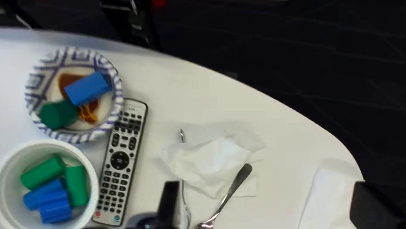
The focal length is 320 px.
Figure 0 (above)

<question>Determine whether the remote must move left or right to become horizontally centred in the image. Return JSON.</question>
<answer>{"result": "right"}</answer>
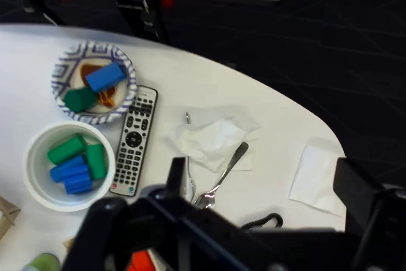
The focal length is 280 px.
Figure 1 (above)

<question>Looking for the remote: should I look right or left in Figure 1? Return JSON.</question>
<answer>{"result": "left"}</answer>
